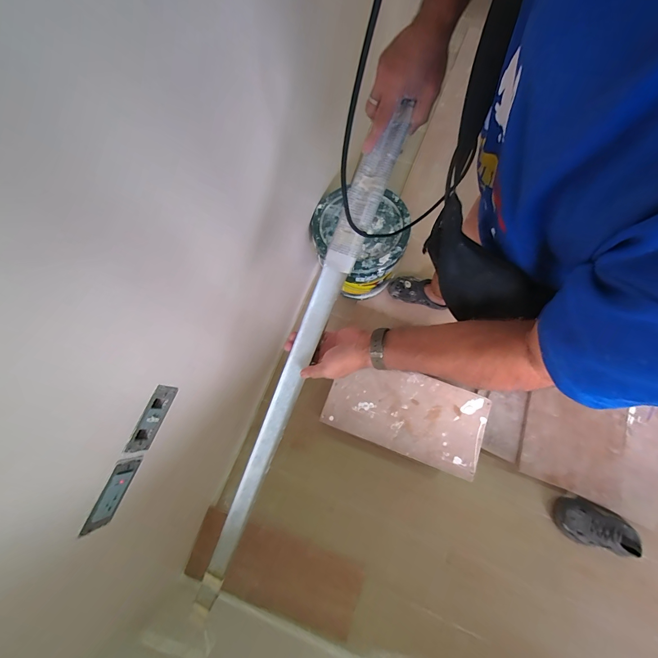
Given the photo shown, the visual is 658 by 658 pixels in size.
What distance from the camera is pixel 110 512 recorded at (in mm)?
517

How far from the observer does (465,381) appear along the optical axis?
376mm

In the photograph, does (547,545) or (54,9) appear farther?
(547,545)

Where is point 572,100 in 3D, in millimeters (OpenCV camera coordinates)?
(120, -112, 156)

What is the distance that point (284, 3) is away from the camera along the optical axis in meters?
0.47

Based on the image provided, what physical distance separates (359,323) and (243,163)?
2.584 feet

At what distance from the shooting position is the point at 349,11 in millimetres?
561

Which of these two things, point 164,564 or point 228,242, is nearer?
point 228,242

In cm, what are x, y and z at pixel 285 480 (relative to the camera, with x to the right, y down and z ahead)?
(-13.5, 46.7, 98.0)

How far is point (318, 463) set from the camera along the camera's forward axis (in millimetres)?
1012

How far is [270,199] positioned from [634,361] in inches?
25.49

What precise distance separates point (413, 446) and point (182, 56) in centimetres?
93.7

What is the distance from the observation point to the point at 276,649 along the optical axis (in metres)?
0.82

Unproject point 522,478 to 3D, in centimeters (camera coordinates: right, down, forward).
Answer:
(69.5, 53.6, 114.1)

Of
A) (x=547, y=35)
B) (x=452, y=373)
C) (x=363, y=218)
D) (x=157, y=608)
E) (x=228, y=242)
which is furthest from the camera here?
(x=157, y=608)

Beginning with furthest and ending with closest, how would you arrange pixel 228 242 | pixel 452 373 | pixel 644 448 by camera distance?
pixel 644 448, pixel 228 242, pixel 452 373

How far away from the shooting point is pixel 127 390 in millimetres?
482

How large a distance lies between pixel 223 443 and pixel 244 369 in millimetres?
288

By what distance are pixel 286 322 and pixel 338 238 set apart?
0.77m

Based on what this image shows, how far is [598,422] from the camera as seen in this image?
3.549 ft

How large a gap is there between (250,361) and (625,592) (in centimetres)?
143.2

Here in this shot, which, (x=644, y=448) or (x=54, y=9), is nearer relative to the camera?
(x=54, y=9)

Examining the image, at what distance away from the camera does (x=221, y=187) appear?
514 mm
